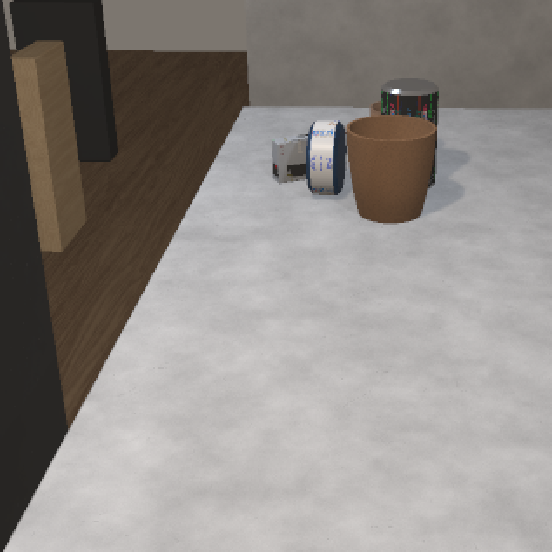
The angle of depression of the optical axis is 26 deg.
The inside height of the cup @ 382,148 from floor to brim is 9.1 cm.
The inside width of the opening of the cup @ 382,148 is 9.0 cm.
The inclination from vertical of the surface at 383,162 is 6 deg.
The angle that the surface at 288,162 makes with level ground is 90 deg.
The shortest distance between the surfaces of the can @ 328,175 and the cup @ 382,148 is 1.7 cm.
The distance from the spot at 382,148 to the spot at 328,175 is 10.1 cm.
